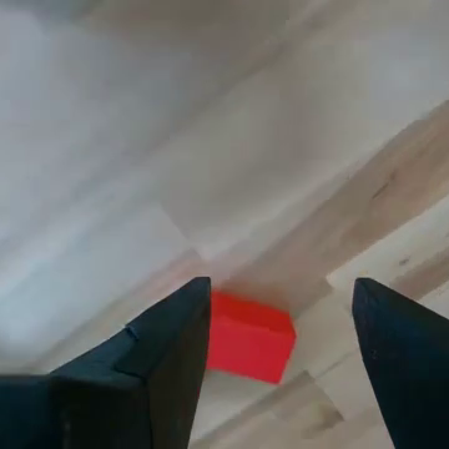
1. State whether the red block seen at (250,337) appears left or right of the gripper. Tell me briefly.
Left, no doubt.
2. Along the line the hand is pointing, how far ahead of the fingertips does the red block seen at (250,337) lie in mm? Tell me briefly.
That'd be 76 mm.
